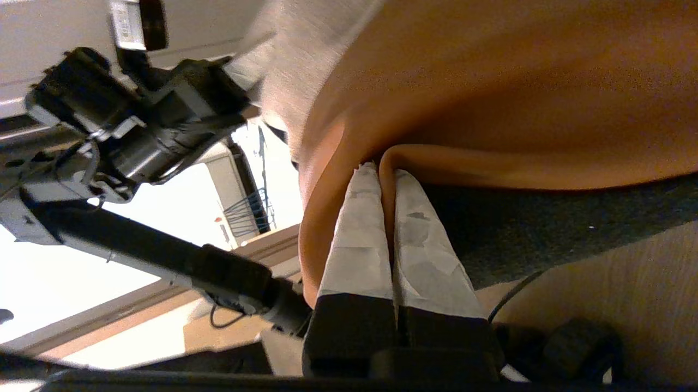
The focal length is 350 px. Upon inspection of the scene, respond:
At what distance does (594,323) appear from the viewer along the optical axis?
57.7cm

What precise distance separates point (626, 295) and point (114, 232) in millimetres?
779

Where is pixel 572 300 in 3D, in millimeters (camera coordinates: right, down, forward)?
(399, 182, 625)

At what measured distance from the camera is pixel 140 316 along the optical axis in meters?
1.312

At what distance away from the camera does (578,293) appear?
0.607 m

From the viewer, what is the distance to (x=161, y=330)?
1410 millimetres

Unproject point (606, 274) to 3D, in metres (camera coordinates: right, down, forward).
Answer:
(0.406, 0.119, 0.550)

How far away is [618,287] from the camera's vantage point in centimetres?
53.9

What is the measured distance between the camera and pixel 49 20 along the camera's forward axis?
451 mm

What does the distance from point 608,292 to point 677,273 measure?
0.365ft

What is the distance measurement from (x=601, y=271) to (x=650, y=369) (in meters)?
0.161

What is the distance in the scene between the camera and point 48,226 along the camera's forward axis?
0.484m

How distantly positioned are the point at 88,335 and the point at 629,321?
1.594 meters

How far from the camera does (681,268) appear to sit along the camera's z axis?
453 millimetres

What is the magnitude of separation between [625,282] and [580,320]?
103mm

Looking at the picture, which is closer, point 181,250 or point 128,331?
point 181,250

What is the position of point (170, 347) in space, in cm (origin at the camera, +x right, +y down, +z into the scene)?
(-73.9, 61.2, 144.6)

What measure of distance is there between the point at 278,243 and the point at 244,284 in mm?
896

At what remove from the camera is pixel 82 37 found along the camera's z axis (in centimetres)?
47.2

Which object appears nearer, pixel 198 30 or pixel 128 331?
pixel 198 30
